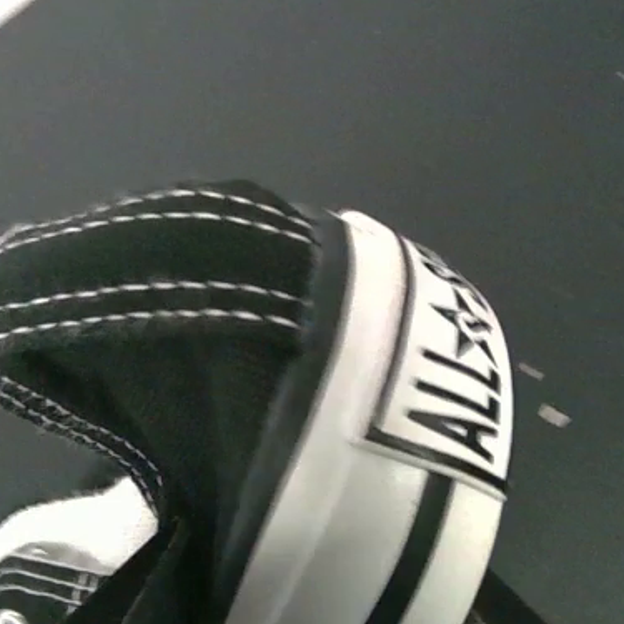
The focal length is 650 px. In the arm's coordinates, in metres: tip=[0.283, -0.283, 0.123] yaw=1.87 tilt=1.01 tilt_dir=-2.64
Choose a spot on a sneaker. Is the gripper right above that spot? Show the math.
Sneaker: at (318, 436)
Spot straight below the gripper: (306, 566)
Gap right in the image ≈ 0.010 m
Gap up in the image ≈ 0.007 m
Image right, in the arm's axes = (cos(yaw), sin(yaw)) = (cos(1.87), sin(1.87)) = (-0.295, 0.956)
Image up, in the arm's axes = (-sin(yaw), cos(yaw)) = (-0.956, -0.295)
Move = gap right × image right + gap up × image up = 0.010 × (-0.295, 0.956) + 0.007 × (-0.956, -0.295) = (-0.010, 0.007) m
Target = tip + move = (0.283, -0.283) + (-0.010, 0.007) = (0.273, -0.276) m
Distance to move = √((-0.010)² + 0.007²) = 0.012 m
Lined up (within 0.02 m)? 0.012 < 0.02, so yes
